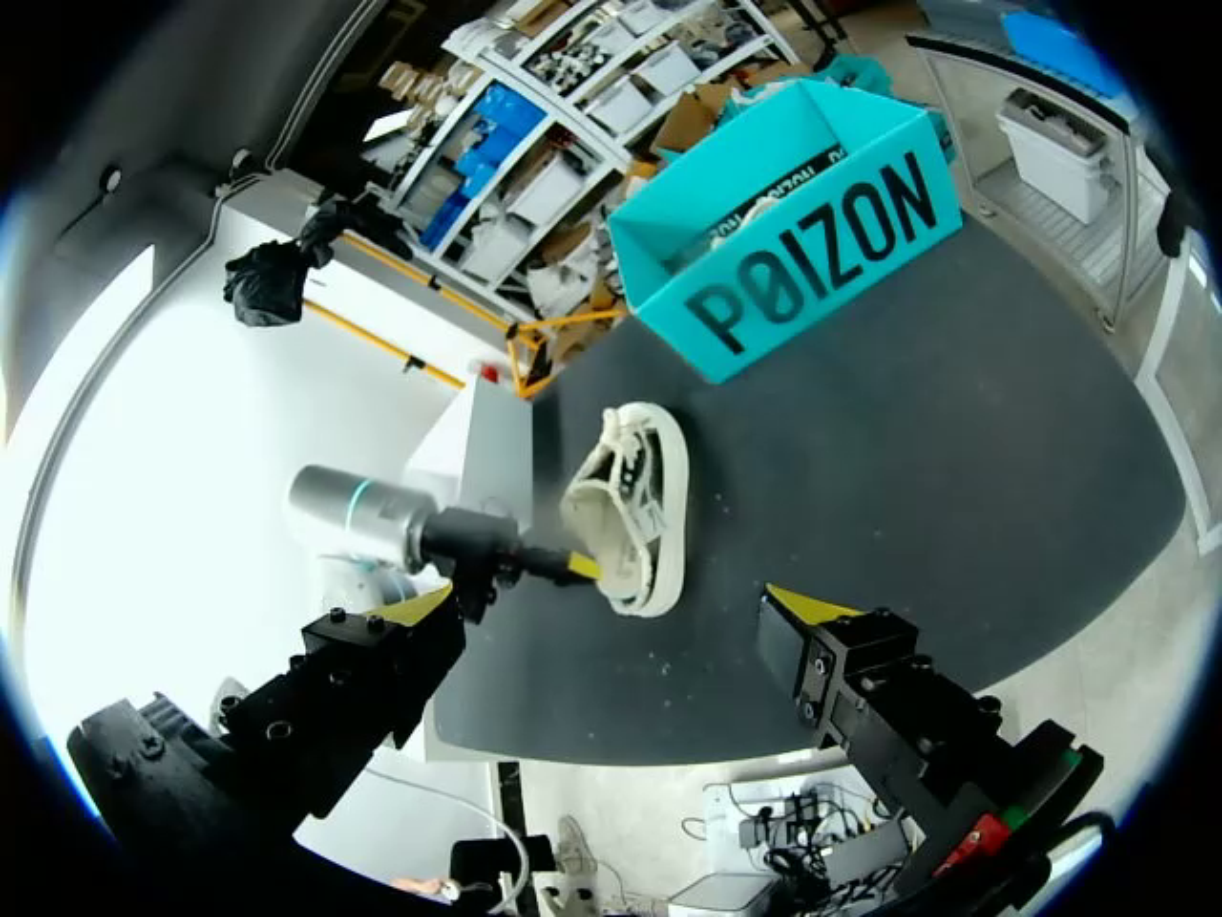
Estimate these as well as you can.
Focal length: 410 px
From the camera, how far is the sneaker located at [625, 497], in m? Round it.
Around 0.40 m.

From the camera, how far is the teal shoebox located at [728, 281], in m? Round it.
Around 0.36 m.

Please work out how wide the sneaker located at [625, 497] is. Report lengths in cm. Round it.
Around 13 cm.

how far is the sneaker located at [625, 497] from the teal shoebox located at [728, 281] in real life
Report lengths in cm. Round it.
Around 24 cm.

